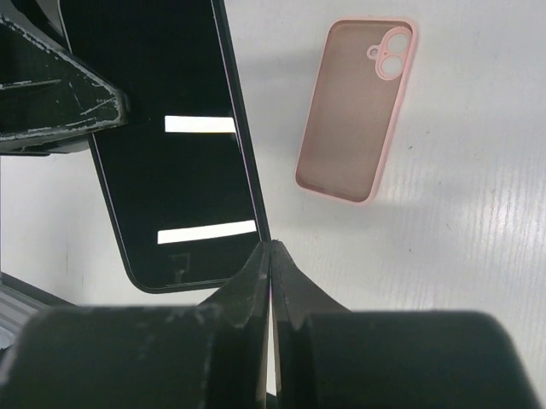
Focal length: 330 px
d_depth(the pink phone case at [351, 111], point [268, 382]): 0.20 metres
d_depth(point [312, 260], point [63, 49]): 0.17 metres
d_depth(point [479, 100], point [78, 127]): 0.10 metres
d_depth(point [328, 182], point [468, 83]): 0.05 metres
